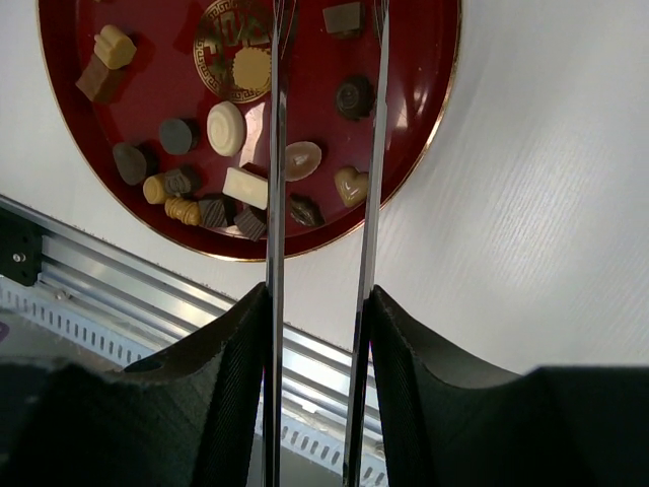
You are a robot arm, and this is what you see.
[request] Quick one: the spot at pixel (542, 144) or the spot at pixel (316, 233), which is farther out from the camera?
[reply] spot at pixel (316, 233)
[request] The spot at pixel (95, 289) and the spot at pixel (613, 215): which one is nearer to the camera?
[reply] spot at pixel (613, 215)
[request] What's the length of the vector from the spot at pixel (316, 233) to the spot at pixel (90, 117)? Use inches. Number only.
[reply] 8.3
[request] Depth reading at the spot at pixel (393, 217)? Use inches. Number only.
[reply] 11.4
